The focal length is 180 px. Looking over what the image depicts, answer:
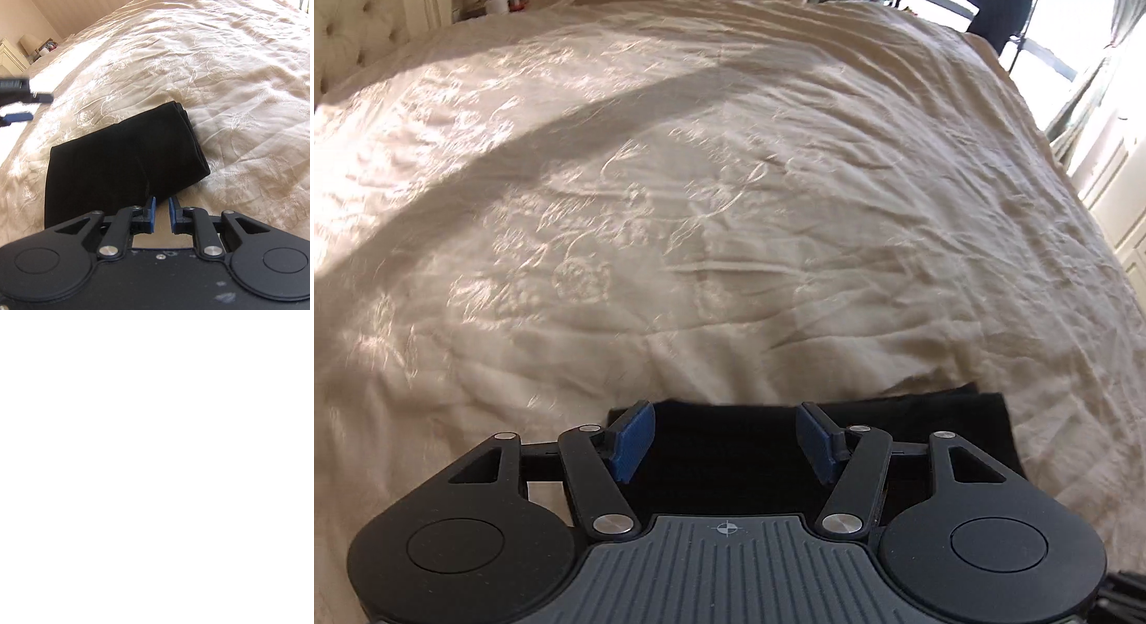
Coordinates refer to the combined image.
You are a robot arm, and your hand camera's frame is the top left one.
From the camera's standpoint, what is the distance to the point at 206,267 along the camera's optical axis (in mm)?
47

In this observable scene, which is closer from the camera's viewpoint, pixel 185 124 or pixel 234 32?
pixel 185 124

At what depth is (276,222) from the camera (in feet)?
0.53

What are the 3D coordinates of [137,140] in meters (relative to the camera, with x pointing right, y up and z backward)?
(-0.027, 0.022, -0.278)

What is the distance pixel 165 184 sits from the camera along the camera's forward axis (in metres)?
0.24

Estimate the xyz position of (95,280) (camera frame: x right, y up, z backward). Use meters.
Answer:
(-0.018, -0.037, -0.041)

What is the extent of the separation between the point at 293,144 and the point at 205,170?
0.13 meters

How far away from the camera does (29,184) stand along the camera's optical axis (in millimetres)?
390

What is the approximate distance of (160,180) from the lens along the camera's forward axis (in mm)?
242

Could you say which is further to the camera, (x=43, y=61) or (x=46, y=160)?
(x=43, y=61)

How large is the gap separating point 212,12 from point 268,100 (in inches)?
20.53

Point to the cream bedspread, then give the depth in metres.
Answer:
(252, 95), 0.253 metres

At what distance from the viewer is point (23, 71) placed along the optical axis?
123.1 centimetres

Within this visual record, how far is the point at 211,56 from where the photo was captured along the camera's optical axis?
0.34m

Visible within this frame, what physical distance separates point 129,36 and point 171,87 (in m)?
0.46

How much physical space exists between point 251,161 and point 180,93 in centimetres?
18.6

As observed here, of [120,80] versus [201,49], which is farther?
[120,80]

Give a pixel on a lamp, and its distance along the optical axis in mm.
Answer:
(31, 45), 1264 mm

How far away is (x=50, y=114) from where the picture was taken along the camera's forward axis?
1.712ft

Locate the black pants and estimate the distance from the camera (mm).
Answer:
(123,162), 271 mm
